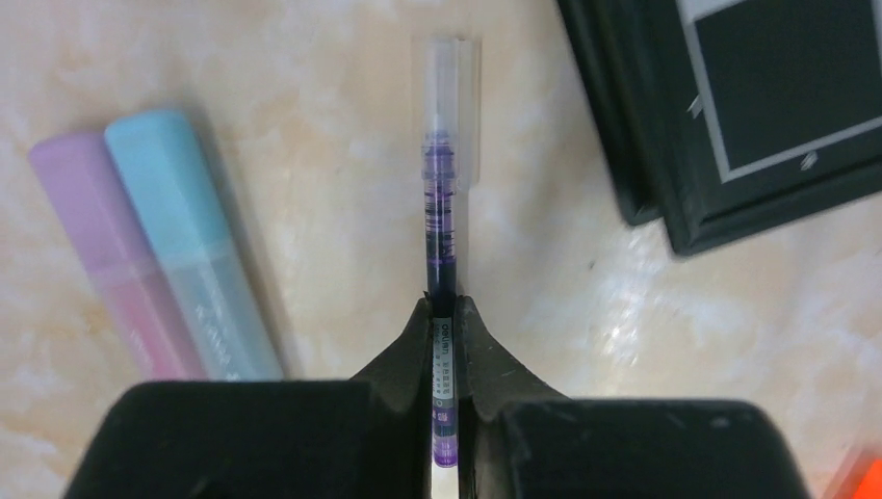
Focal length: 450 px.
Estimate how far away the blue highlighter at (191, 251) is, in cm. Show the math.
Actual size: about 2.2 cm
Edge pixels: (161, 264), (231, 236)
Apparent size = sqrt((231 - 161)^2 + (264 - 236)^2) = 75 px
Depth = focal length * actual size / apparent size = 450 * 2.2 / 75 = 13.2 cm
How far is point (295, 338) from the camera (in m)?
0.161
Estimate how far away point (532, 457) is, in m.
0.031
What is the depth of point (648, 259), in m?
0.146
